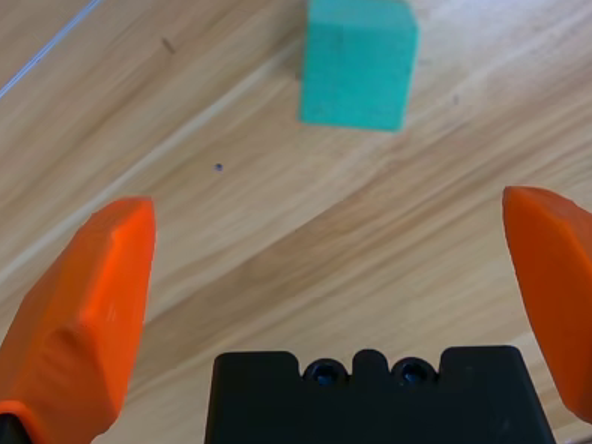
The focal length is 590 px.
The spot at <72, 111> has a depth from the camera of 0.273 m.
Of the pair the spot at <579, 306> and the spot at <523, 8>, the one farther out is the spot at <523, 8>.
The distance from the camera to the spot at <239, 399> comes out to 0.074 m.
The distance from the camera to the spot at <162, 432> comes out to 0.414 m.
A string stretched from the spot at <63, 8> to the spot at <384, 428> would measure 0.235 m.
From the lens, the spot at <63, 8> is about 0.244 m away.
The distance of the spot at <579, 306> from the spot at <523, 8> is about 0.172 m.
